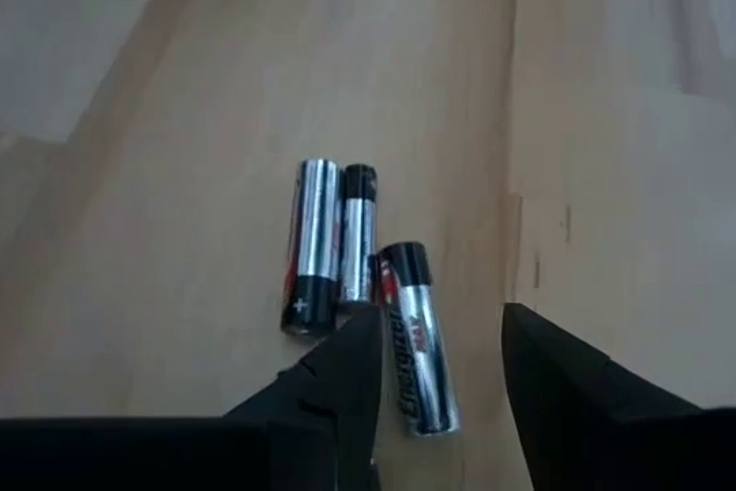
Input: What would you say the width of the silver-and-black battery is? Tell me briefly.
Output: The silver-and-black battery: about 1.2 cm.
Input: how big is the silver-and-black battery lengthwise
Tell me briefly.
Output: Estimated 4.9 cm.
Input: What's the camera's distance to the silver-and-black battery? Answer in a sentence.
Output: The silver-and-black battery sits about 11.1 cm away.
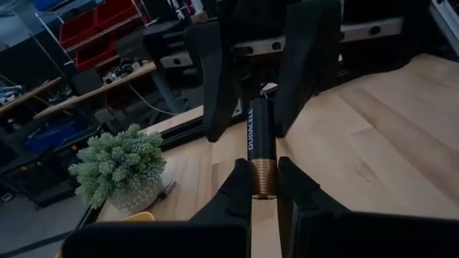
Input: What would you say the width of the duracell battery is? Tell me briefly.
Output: The duracell battery: about 1.3 cm.
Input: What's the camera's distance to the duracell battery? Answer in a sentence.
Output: The duracell battery sits about 10.5 cm away.
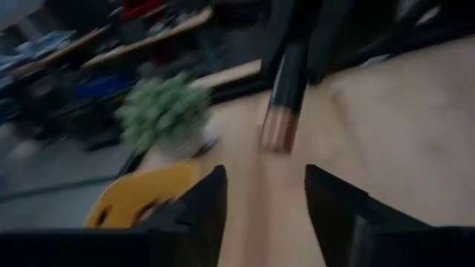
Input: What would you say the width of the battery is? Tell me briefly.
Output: The battery: about 1.3 cm.
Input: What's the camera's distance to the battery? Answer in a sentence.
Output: The battery sits about 10.0 cm away.
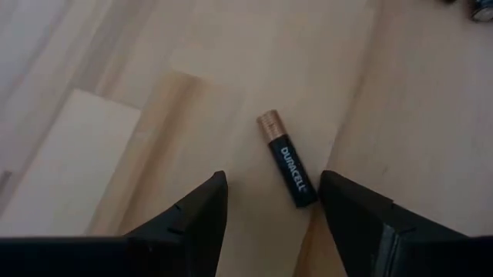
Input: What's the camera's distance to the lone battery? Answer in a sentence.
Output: The lone battery sits about 10.7 cm away.
